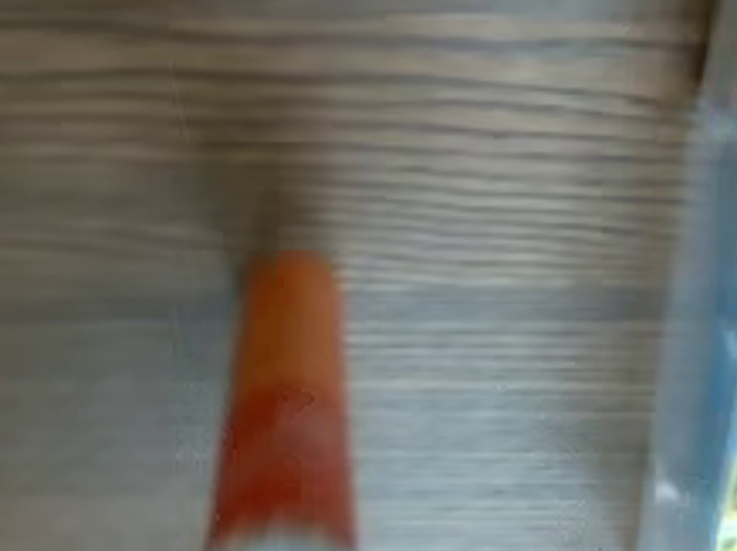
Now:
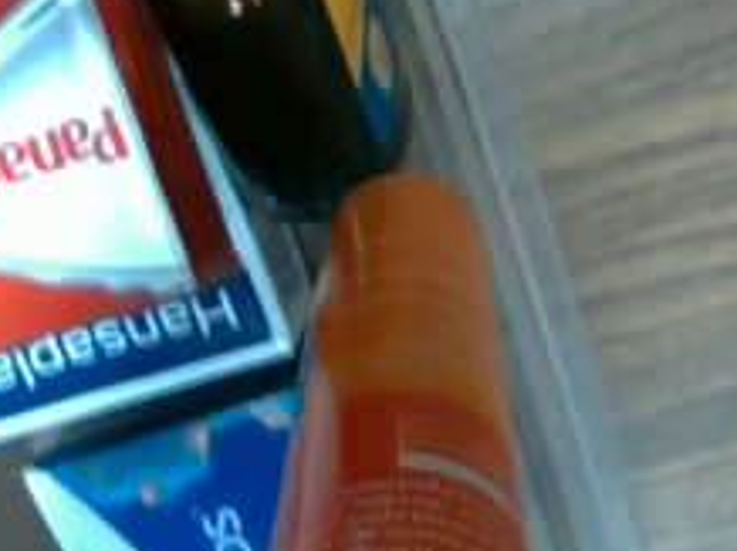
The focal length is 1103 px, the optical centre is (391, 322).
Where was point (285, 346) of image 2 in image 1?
out of view
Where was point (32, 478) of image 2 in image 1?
out of view
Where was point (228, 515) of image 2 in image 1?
out of view
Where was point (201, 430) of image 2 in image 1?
out of view
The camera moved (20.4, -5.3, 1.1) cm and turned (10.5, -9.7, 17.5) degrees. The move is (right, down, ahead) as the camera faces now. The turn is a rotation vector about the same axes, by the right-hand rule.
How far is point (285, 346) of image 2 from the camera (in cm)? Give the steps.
Match in image 1: out of view, so can't triangulate
Depth ≈ 21.5 cm
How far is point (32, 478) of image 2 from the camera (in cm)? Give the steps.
Match in image 1: out of view, so can't triangulate
Depth ≈ 23.4 cm
